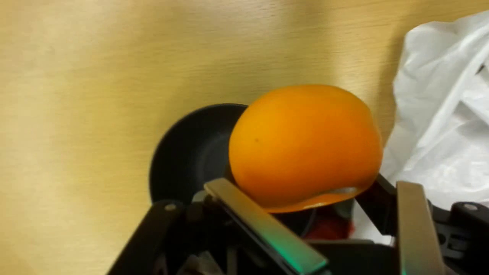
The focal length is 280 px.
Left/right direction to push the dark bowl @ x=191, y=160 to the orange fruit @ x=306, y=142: right.
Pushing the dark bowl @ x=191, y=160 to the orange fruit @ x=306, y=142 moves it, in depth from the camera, closer
